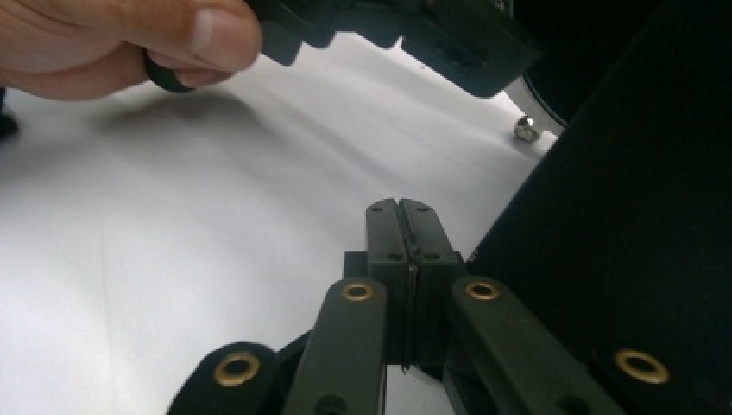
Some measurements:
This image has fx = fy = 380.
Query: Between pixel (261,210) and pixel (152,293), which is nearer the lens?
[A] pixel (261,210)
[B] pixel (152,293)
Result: B
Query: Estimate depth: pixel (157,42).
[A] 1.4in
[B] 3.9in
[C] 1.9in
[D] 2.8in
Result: B
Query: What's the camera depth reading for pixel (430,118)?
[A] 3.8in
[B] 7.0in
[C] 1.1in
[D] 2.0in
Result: B
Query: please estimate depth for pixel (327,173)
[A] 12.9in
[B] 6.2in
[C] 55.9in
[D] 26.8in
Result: B
